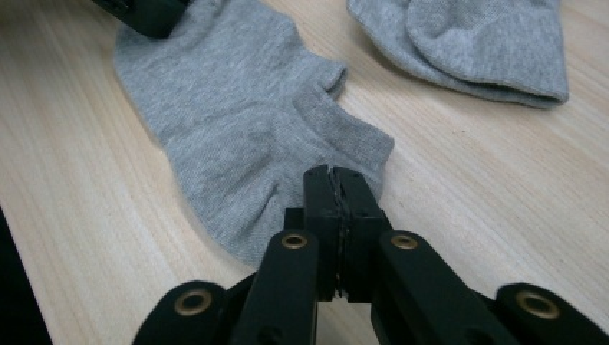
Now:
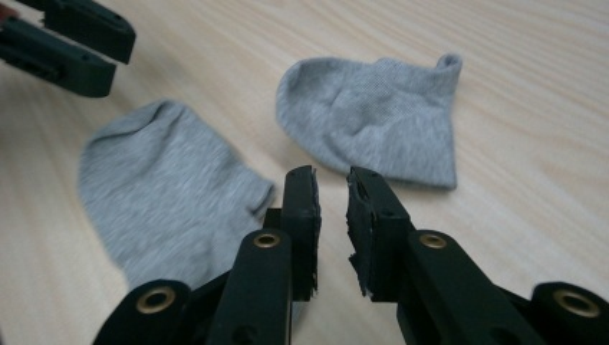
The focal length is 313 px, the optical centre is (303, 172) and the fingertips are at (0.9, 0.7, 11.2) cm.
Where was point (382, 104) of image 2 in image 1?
[474, 0]
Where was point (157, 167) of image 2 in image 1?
[206, 45]
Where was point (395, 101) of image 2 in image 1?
[489, 0]
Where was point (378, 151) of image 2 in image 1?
[468, 55]
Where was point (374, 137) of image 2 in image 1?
[460, 40]
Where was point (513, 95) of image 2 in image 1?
out of view
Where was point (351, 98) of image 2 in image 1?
out of view
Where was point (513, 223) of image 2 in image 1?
out of view
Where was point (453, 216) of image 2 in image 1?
[557, 136]
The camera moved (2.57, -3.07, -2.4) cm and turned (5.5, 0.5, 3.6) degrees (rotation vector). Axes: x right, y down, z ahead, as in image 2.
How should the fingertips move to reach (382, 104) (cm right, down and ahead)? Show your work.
Same point in image 1: (474, 0)
Lens distortion: small
Corrected for the turn = (474, 0) rotated by (-5.5, -0.5, -3.6) degrees = (453, 28)
Disparity in y = 28 - 104 = -76 px
Pixels from centre = 28 - 172 = -144 px
Depth = (focal length * move down - pixels from centre * move ahead) / disparity = (313 * (-3.07) - (-144) * (-2.4)) / (-76) = (-960.91 - 345.6) / (-76) = -1306.51 / (-76) = 17.2 cm
Right of the camera = (x - centre x) * depth / focal length = (382 - 303) * 17.2 / 313 = 4.3 cm
Down from the camera = (y - centre y) * depth / focal length = (104 - 172) * 17.2 / 313 = -3.7 cm
Offset = (right, down, depth) - fingertips = (4.3, -3.7, 17.2) - (0.9, 0.7, 11.2) = (3.4, -4.4, 6.0) cm
Is that point where the fingertips would close? no
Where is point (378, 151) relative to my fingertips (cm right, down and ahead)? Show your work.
Same point in image 1: (468, 55)
Lens distortion: small
Corrected for the turn = (468, 55) rotated by (-5.5, -0.5, -3.6) degrees = (453, 79)
Disparity in x = 453 - 378 = 75 px
Pixels from centre = 453 - 303 = 150 px
Depth = (focal length * move right - pixels from centre * move ahead) / disparity = (313 * 2.57 - 150 * (-2.4)) / 75 = (804.41 - (-360)) / 75 = 1164.41 / 75 = 15.5 cm
Right of the camera = (x - centre x) * depth / focal length = (378 - 303) * 15.5 / 313 = 3.7 cm
Down from the camera = (y - centre y) * depth / focal length = (151 - 172) * 15.5 / 313 = -1.0 cm
Offset = (right, down, depth) - fingertips = (3.7, -1.0, 15.5) - (0.9, 0.7, 11.2) = (2.8, -1.7, 4.3) cm
Is that point where the fingertips would close? no
